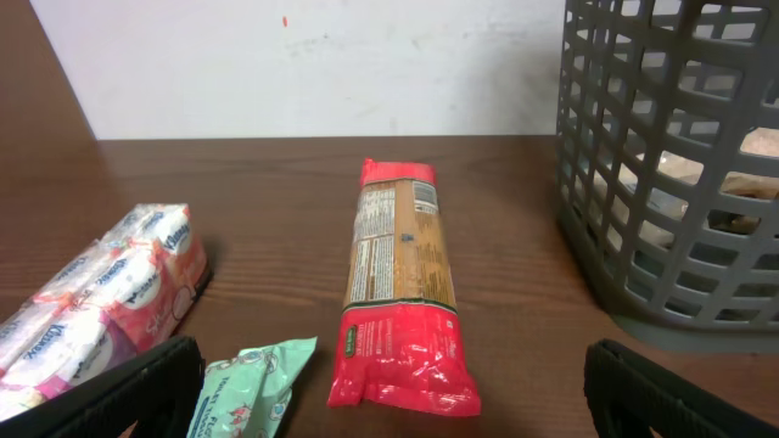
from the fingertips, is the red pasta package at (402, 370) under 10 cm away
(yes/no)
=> no
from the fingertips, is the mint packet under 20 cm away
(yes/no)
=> yes
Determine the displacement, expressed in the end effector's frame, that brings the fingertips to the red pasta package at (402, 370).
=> 0.7 cm right, then 11.9 cm down, then 10.7 cm forward
